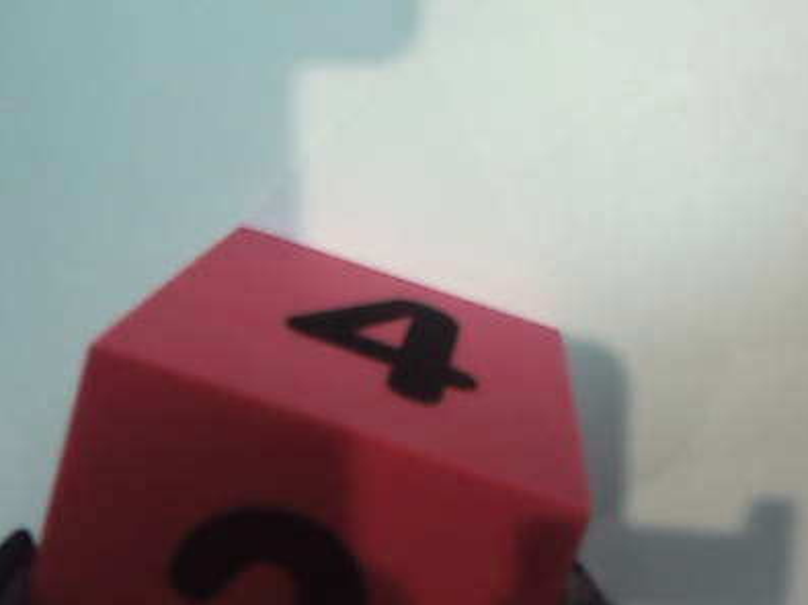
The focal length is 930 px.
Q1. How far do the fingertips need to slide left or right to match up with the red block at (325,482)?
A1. 0.004 m to the right.

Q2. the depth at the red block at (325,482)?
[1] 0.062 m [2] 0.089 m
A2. 2

